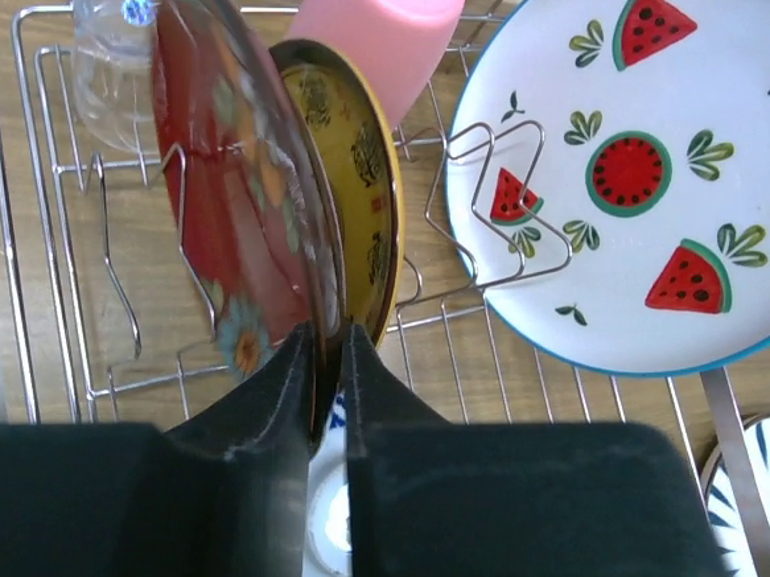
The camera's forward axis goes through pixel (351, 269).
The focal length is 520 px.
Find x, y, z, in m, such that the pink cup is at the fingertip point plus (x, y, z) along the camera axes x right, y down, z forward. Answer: (0.018, -0.121, 0.049)
